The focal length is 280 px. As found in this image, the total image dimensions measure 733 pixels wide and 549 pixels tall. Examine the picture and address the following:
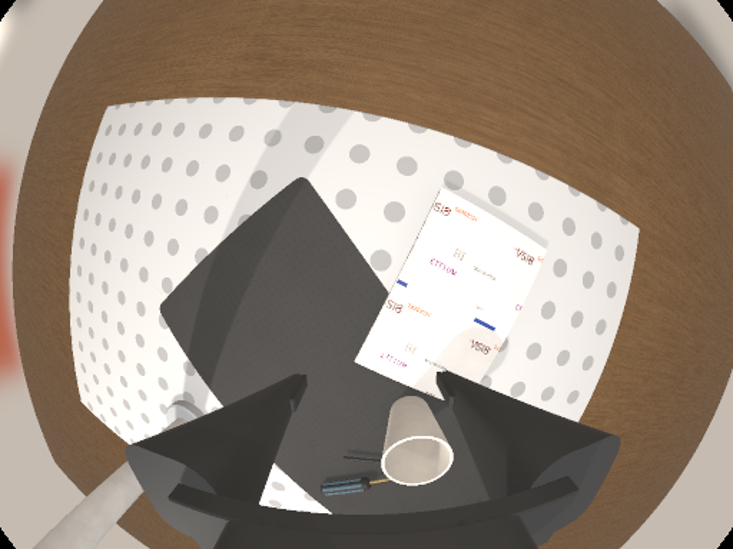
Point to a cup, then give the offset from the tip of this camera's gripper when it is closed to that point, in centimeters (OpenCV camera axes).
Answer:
[414,453], offset (5.5, 16.5, 15.8)

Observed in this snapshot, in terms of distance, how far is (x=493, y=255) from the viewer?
0.984 ft

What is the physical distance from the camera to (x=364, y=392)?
1.090 ft

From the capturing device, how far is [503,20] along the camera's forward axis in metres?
0.969

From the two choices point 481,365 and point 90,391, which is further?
point 90,391

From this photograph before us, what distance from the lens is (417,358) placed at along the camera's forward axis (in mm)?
314

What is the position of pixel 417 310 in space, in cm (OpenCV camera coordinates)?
(5.8, 4.2, 31.0)

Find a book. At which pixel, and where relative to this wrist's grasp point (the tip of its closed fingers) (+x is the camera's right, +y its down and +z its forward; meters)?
(453, 298), offset (0.097, -0.022, 0.186)

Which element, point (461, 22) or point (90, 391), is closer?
point (90, 391)

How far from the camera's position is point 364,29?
1028 millimetres

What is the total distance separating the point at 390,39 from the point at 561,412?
61.77 inches

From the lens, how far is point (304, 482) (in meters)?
0.352

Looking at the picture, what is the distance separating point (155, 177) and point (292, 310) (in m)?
0.309

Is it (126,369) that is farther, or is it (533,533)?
(126,369)

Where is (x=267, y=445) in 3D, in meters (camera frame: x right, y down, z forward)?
(-0.030, 0.052, 0.070)

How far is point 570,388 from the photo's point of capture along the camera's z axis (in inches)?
12.50

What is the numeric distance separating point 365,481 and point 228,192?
1.474 ft

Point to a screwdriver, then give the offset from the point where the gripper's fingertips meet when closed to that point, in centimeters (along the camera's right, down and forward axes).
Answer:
(348, 485), offset (-2.9, 26.5, 20.7)

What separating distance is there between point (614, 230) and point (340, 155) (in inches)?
16.25

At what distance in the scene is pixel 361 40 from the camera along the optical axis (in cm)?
103.6
